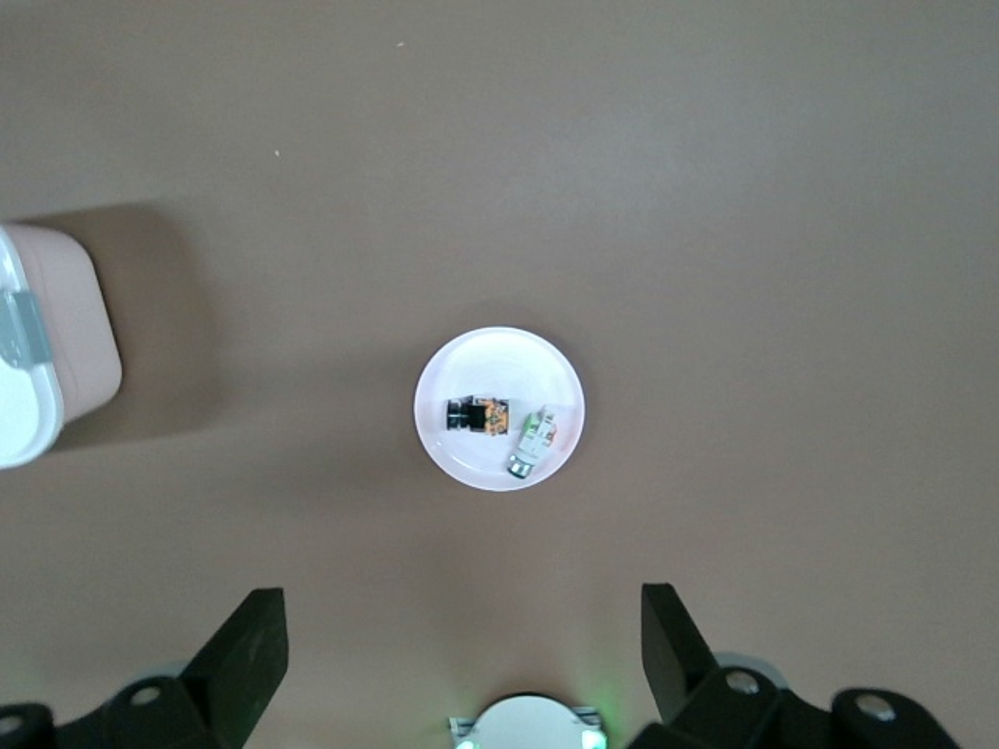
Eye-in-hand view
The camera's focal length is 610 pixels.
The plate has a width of 19 cm.
